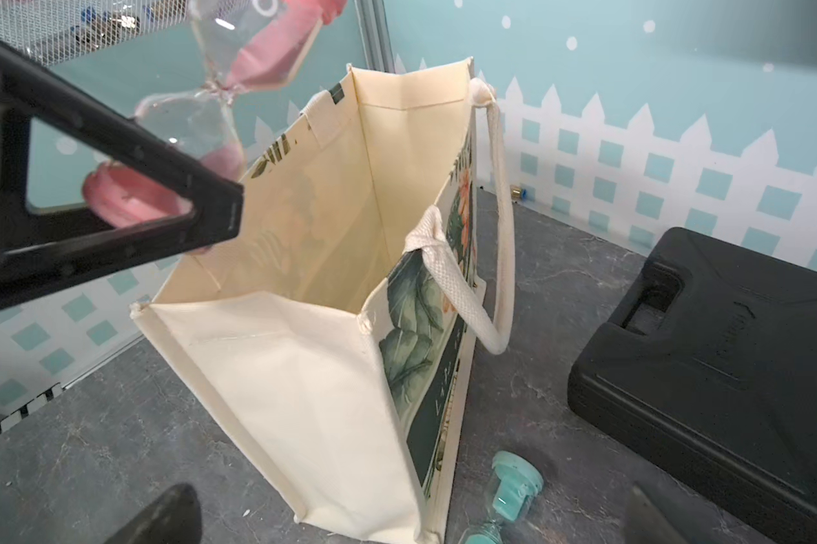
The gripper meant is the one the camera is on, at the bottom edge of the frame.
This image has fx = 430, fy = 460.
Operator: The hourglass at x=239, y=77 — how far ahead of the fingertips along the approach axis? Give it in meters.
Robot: About 0.093 m.
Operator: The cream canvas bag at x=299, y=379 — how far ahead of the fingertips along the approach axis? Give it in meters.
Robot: About 0.118 m.
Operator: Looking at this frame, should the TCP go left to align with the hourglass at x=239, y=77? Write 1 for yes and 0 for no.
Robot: 1
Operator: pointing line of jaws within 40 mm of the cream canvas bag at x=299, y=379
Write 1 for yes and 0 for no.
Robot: 0
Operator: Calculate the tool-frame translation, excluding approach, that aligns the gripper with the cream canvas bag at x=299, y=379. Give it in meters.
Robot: Left: 0.062 m, down: 0.062 m.
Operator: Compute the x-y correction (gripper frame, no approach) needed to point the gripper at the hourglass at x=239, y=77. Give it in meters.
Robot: Left: 0.059 m, up: 0.077 m.
